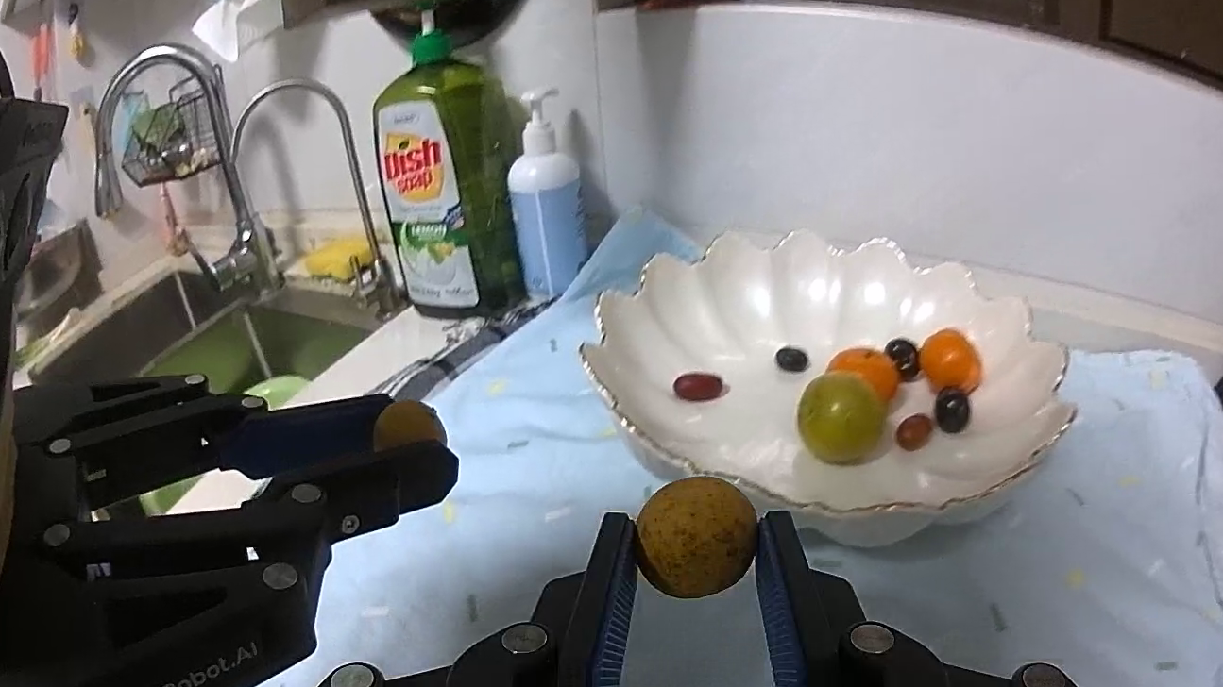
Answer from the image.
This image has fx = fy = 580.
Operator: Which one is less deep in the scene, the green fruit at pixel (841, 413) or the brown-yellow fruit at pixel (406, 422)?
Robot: brown-yellow fruit
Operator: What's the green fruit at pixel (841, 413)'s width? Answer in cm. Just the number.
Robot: 4.9
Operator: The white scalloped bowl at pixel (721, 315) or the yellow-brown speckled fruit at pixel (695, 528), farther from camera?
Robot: white scalloped bowl
